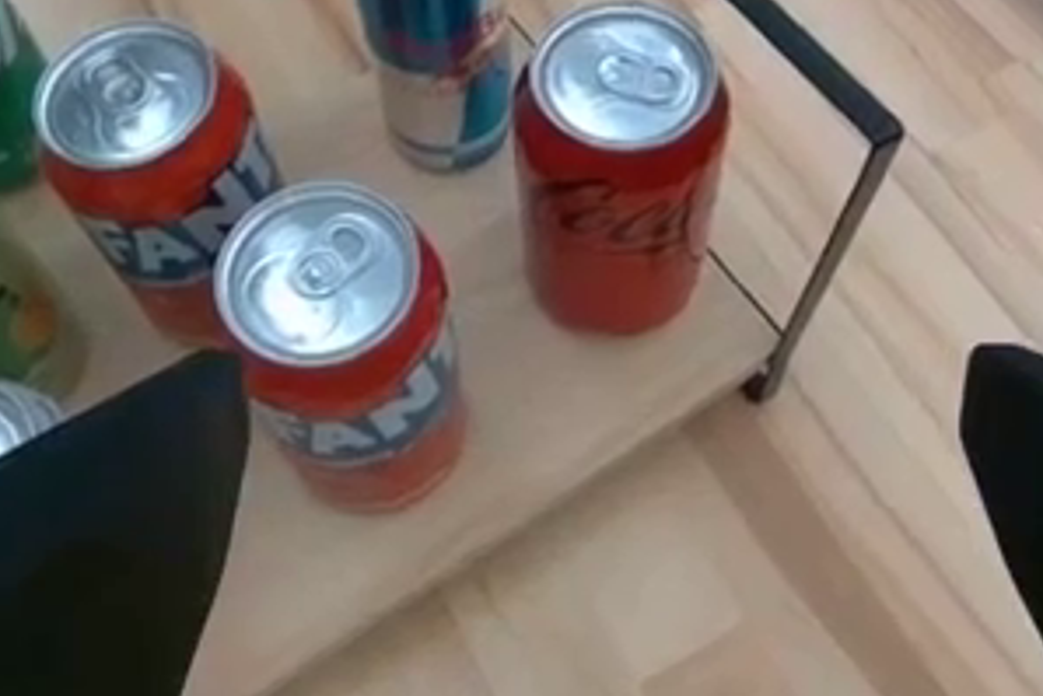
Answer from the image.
Printed on a clear overhead transparency and flipped over, which side of the red can at (617, 92) would the red-white can at (330, 271) show up on, left or right?
Answer:
Right
Suppose the image is mirrored top-to-bottom; is the red-white can at (330, 271) then positioned lower in it than the red can at (617, 92)?
Answer:
No
Facing the camera, which way do I nudge the red-white can at (330, 271) so it gets nearer the red can at (617, 92), my left or right?
Answer:
Left
